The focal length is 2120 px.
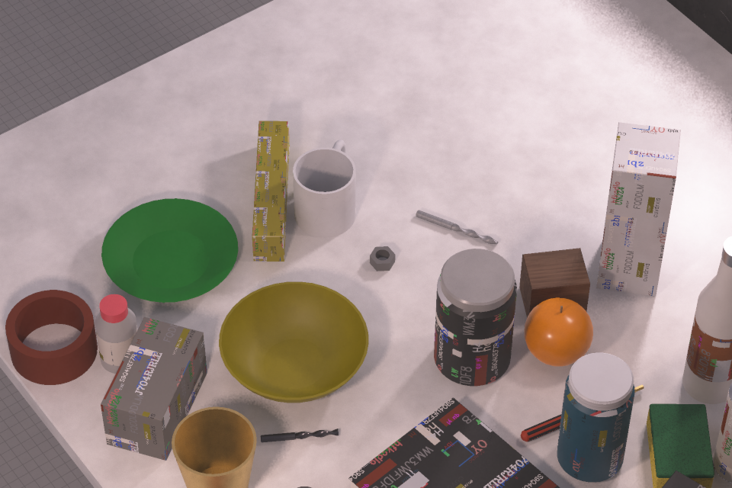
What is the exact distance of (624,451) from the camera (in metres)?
2.236

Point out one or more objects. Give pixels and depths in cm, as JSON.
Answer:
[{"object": "jar", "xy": [474, 317], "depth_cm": 223.4}, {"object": "block", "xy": [553, 277], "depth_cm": 235.6}]

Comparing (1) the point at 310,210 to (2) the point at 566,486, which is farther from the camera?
(1) the point at 310,210

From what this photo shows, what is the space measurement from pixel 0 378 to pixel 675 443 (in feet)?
4.499

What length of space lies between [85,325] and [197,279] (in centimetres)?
16.0

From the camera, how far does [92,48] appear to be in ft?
12.316

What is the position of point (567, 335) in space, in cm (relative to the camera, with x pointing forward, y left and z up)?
(230.1, -21.9, -9.9)

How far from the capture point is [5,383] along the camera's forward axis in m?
3.274

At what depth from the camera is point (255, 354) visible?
2.353 m

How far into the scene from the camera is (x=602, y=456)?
220.8 cm

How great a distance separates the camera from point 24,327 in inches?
92.98

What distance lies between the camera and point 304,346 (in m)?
2.362

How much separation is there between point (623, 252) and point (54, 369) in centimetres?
64.4

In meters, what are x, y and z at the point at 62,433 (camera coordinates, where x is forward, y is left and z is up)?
(2.290, 0.329, -0.205)

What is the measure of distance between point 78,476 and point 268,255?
0.858 m

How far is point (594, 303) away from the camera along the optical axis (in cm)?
240.9

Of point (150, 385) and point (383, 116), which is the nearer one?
point (150, 385)

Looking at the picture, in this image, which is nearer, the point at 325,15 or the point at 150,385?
the point at 150,385
